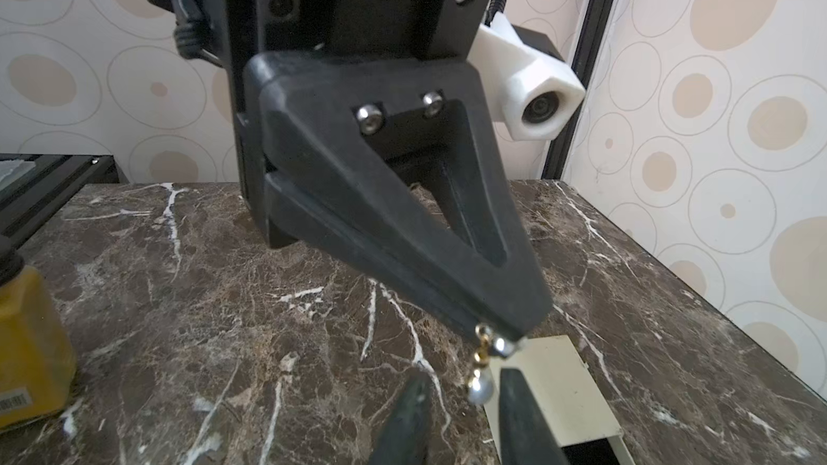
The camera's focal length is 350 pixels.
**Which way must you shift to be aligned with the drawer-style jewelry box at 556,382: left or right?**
Right

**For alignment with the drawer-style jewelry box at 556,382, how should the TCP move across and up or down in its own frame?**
2.6 in right and 5.9 in down

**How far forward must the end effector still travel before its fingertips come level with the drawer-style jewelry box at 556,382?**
4.5 in

